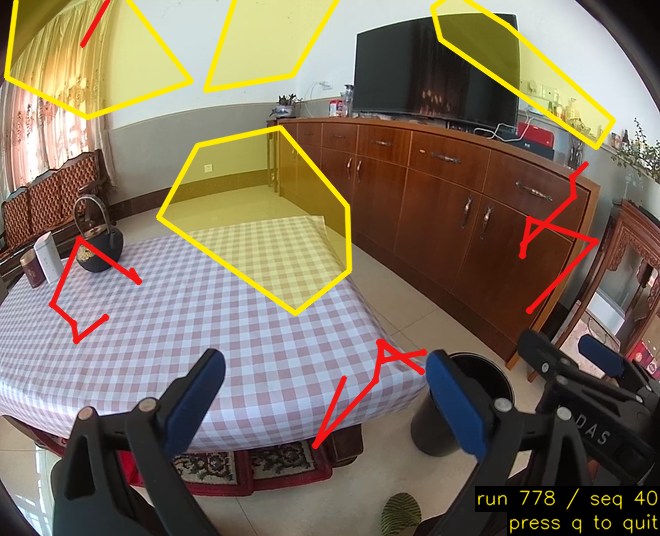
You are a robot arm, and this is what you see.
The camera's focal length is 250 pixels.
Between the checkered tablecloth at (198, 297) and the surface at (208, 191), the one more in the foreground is the checkered tablecloth at (198, 297).
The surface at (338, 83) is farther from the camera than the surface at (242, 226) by 106.8 cm.
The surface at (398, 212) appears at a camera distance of 114.1 cm.
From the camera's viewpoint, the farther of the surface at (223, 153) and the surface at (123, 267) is the surface at (223, 153).
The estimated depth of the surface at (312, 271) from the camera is 46.5 cm.
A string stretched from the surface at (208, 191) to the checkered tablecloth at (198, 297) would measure 252.0 cm.
